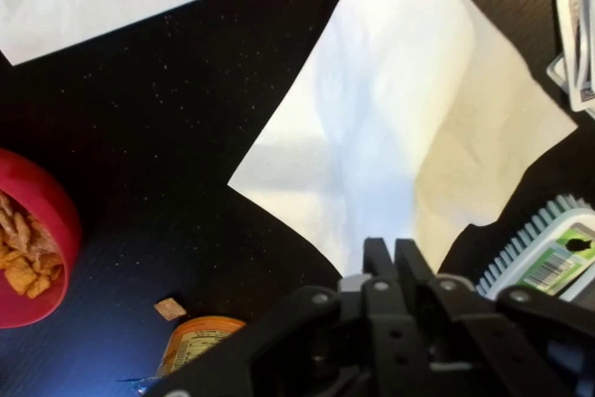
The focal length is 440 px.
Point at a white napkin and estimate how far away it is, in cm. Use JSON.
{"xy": [457, 109], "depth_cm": 24.4}
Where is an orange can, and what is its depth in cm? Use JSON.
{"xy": [204, 330], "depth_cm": 32.2}
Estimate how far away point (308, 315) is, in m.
0.111
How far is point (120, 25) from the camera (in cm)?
22.3
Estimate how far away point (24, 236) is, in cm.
25.7
